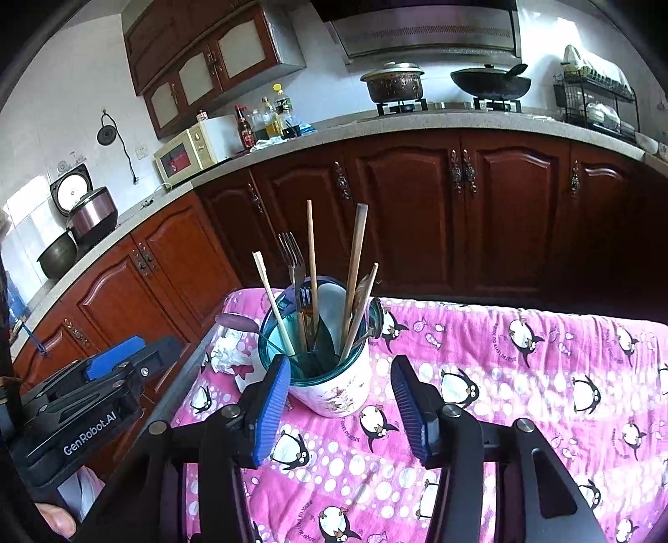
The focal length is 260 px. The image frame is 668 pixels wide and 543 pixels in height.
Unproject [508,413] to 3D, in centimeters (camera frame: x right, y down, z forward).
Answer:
(20.8, 14.1, 23.7)

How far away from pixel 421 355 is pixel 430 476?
160 mm

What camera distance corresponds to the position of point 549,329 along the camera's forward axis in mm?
251

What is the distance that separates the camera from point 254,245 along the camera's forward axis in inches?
48.01

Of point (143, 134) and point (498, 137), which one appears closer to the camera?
point (498, 137)

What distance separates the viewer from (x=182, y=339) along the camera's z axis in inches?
43.36

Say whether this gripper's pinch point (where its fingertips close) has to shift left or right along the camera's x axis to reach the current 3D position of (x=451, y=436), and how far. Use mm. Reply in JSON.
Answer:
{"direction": "right", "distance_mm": 36}

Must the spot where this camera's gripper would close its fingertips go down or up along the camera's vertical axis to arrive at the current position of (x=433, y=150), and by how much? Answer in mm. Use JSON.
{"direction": "up", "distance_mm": 498}

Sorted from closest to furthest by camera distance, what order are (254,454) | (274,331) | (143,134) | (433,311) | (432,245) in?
(254,454)
(274,331)
(433,311)
(432,245)
(143,134)

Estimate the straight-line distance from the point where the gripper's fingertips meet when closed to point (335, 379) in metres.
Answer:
0.11

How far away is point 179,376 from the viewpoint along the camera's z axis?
1.08m

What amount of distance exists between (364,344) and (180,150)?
1.57 metres

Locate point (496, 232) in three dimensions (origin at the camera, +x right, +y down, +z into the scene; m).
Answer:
(0.567, -0.229, 0.767)

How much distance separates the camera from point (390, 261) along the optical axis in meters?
1.03

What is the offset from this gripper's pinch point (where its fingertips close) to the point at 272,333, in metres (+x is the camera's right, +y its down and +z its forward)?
(-0.077, 0.006, 0.164)

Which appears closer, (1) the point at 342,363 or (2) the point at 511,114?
(1) the point at 342,363

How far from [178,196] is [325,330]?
115.0 centimetres

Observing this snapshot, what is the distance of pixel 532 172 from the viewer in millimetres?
574

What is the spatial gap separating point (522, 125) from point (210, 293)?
5.035ft

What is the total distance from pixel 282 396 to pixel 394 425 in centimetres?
23.0

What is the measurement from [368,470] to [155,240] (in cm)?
117.7

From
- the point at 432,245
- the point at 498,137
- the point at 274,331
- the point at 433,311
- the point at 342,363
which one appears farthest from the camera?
the point at 432,245

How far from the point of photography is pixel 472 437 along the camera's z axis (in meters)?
0.06

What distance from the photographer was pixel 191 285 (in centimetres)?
114.5

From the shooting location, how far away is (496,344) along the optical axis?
11.02 inches

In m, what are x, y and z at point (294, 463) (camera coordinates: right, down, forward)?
(-0.051, 0.203, 0.266)

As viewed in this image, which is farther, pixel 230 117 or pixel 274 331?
pixel 230 117
